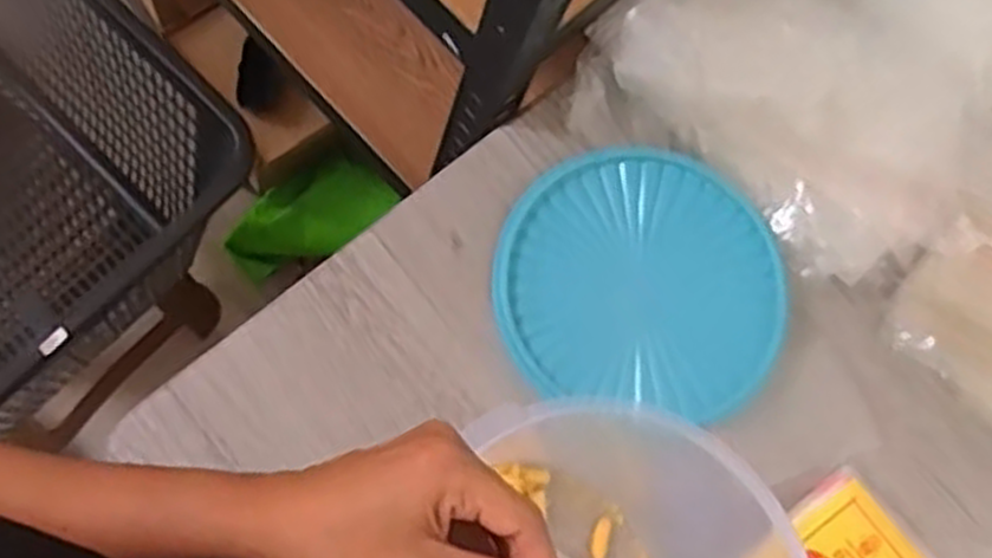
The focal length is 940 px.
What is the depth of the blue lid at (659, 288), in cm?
69.4
